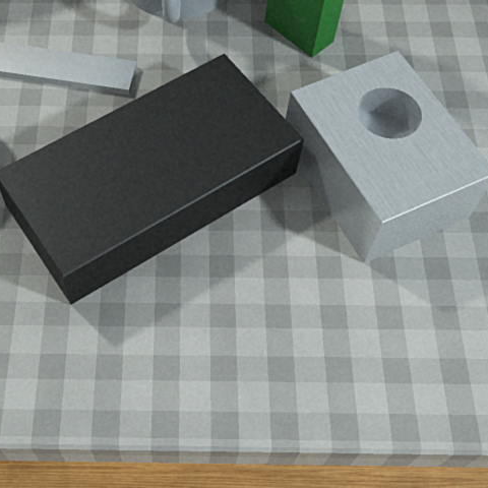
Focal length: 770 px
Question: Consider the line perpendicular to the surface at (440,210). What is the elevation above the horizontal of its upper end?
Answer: 0 deg

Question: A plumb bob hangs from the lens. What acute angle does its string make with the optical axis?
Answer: 29 deg

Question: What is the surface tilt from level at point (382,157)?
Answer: 0 deg

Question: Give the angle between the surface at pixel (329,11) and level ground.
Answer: 90 deg

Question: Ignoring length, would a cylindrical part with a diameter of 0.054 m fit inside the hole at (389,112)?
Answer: no

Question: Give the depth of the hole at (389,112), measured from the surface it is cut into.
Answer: 0.022 m

